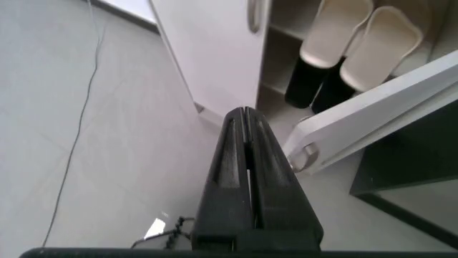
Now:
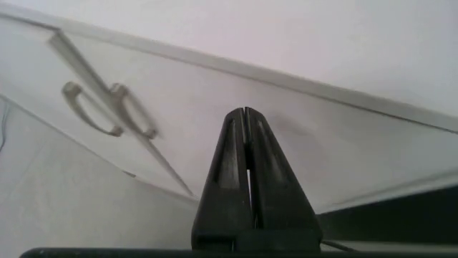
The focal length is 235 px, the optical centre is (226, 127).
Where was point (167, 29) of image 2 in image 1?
out of view
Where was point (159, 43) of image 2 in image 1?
out of view
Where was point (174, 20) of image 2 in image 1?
out of view
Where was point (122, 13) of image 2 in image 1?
out of view
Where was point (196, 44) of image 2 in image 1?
out of view
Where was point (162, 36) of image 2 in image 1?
out of view
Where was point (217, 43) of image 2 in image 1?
out of view
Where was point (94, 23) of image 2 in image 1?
out of view
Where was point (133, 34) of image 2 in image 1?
out of view
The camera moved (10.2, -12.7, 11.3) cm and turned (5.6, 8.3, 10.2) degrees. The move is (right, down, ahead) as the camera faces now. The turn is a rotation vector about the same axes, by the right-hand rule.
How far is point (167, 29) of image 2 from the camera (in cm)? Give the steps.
Match in image 1: out of view, so can't triangulate
Estimated depth ≈ 17.8 cm
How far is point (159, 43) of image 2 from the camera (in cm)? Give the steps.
Match in image 1: out of view, so can't triangulate
Estimated depth ≈ 17.6 cm
